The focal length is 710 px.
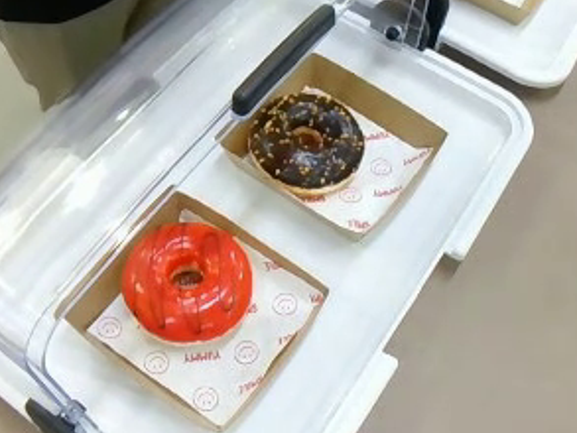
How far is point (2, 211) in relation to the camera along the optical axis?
37.0 centimetres

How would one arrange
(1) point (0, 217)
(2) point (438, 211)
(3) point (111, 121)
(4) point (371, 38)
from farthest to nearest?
(4) point (371, 38), (2) point (438, 211), (3) point (111, 121), (1) point (0, 217)

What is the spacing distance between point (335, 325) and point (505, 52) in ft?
1.11

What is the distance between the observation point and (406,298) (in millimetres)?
516

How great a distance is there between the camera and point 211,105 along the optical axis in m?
0.40

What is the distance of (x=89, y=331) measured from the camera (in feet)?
1.64

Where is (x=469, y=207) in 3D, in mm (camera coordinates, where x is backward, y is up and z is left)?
(-553, 7, -143)

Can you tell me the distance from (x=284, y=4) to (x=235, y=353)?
241 millimetres

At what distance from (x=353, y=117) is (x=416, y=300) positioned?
163mm

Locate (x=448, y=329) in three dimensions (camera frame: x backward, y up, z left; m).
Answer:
(-0.525, -0.086, -0.120)

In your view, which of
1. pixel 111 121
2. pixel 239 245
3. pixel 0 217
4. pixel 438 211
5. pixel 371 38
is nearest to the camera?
pixel 0 217

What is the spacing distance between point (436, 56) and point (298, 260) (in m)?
0.24

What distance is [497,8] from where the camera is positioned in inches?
26.92

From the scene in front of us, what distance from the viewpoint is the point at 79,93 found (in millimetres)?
417

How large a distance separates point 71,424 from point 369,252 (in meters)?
0.26

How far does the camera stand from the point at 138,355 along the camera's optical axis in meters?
0.49

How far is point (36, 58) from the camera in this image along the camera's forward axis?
940 mm

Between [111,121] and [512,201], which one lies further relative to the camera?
[512,201]

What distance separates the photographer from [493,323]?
1.736 ft

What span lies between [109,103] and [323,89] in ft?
0.83

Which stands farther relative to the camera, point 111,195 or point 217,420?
point 217,420

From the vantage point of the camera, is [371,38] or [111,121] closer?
[111,121]

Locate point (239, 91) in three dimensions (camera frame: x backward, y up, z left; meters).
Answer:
(-0.369, 0.065, 0.026)
